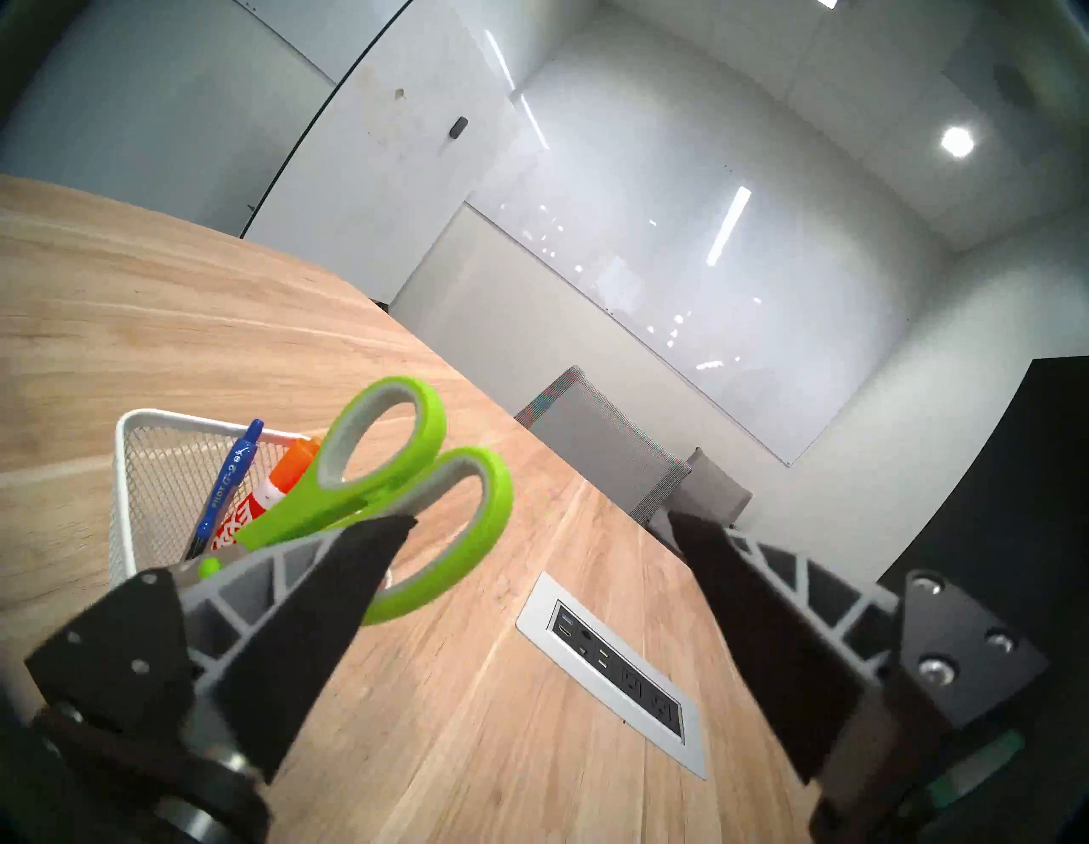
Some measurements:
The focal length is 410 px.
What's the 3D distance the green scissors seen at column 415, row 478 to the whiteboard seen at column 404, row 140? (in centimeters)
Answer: Around 240.4 cm.
